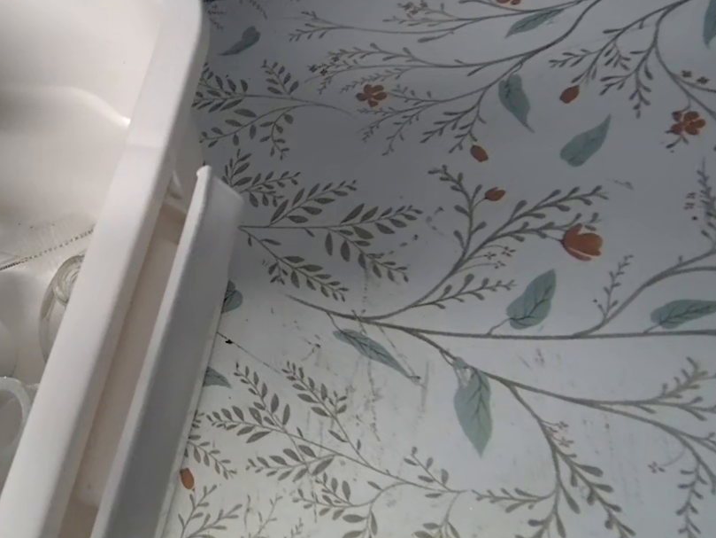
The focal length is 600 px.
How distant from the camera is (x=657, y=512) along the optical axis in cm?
28.4

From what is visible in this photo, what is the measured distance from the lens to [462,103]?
358 millimetres

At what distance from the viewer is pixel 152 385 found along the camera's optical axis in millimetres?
127

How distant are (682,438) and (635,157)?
12.2 centimetres

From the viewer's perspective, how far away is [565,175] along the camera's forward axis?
0.34 meters

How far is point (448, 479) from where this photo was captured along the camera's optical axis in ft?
0.94

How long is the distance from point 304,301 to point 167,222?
168 millimetres

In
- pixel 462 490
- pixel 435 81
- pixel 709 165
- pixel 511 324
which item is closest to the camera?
pixel 462 490

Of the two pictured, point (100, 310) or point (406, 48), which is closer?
point (100, 310)

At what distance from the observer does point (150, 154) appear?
150 millimetres

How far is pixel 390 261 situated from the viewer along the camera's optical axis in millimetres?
326

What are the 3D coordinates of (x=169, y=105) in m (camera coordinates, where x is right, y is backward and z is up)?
(-0.051, -0.156, 0.042)

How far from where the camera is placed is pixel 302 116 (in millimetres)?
360

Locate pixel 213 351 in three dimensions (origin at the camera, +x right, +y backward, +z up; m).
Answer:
(-0.076, -0.308, -0.041)

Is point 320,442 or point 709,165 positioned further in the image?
point 709,165

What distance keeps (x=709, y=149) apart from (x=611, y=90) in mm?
48

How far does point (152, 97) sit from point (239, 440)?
7.20 inches

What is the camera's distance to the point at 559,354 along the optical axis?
1.008 feet

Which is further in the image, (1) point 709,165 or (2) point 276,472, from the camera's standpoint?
(1) point 709,165

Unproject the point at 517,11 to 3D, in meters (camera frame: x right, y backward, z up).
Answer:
(0.080, -0.379, 0.134)

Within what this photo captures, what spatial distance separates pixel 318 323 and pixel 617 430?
0.419 ft

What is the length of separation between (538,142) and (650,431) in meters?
0.14

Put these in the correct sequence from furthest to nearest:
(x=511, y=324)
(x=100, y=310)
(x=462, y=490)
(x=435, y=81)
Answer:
(x=435, y=81) → (x=511, y=324) → (x=462, y=490) → (x=100, y=310)
